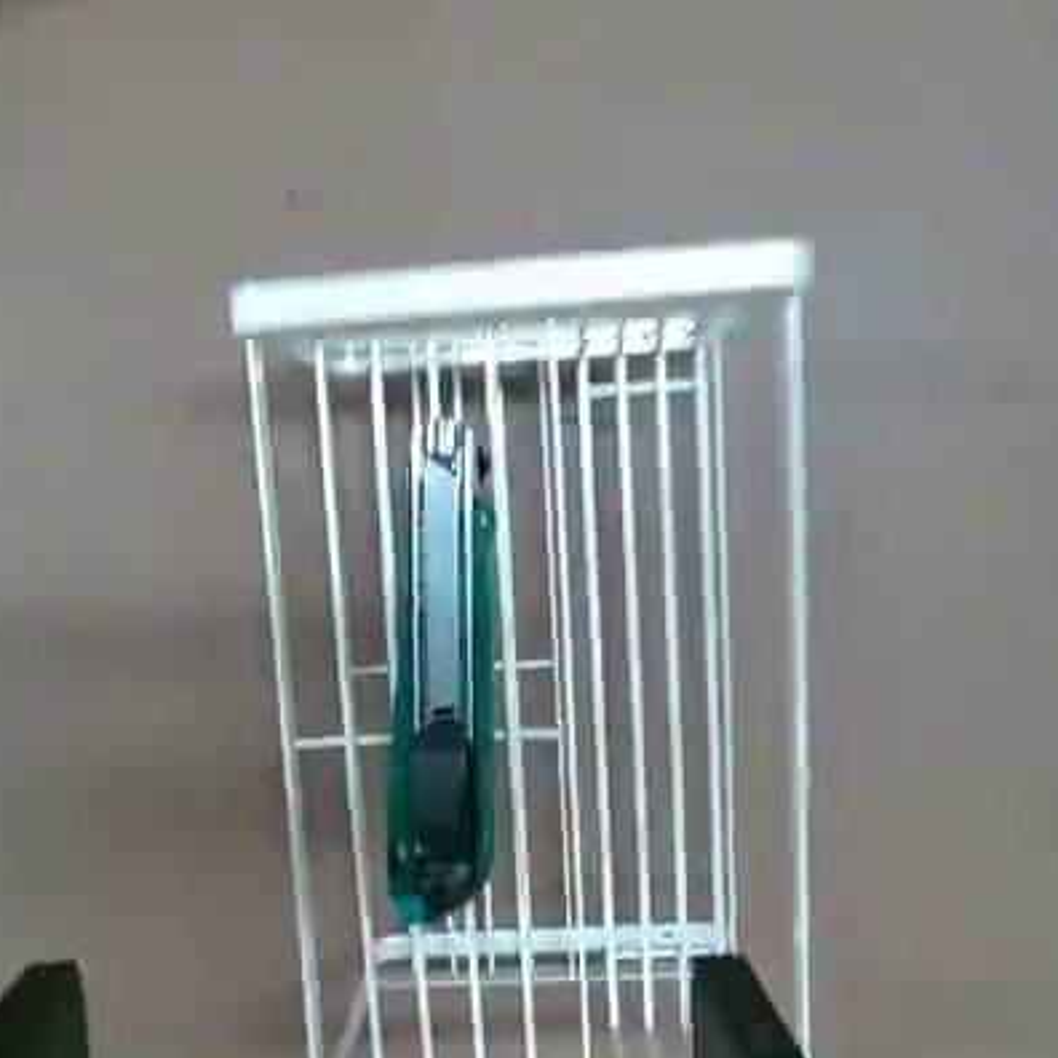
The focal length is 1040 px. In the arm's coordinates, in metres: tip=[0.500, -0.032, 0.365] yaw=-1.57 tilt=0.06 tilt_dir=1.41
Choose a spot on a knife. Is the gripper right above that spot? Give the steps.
Knife: pixel (439, 690)
Where the gripper would land: (474, 677)
Error right in the picture ≈ -0.013 m
Error up in the picture ≈ -0.004 m
Picture right, in the arm's axes = (cos(yaw), sin(yaw)) = (cos(-1.57), sin(-1.57)) = (0.001, -1.000)
Picture up, in the arm's axes = (-sin(yaw), cos(yaw)) = (1.000, 0.001)
Move = error right × picture right + error up × picture up = -0.013 × (0.001, -1.000) + (-0.004) × (1.000, 0.001) = (-0.004, 0.013) m
New position = tip + move = (0.500, -0.032) + (-0.004, 0.013) = (0.496, -0.019) m
Length of the move = √((-0.004)² + 0.013²) = 0.014 m
Lined up (within 0.02 m)? 0.014 < 0.02, so yes
